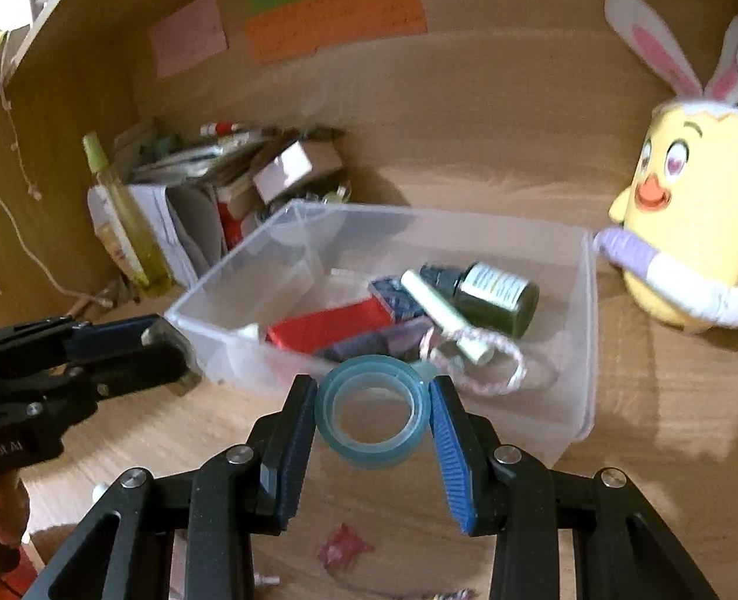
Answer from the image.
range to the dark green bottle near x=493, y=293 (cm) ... 23.6
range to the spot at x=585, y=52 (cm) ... 22.1
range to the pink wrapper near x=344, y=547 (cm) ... 16.3
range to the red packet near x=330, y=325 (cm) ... 26.6
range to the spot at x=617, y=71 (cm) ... 21.7
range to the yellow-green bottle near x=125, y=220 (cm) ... 33.8
